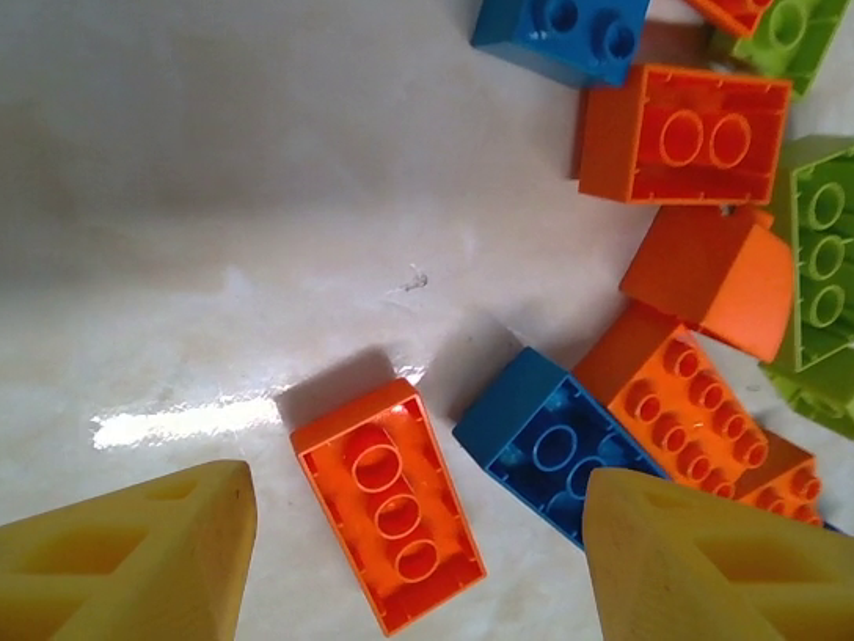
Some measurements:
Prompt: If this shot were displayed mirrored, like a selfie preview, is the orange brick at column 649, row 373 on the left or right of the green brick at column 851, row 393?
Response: Right

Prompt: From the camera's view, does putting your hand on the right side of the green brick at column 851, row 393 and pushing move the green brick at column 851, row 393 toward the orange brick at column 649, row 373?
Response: Yes

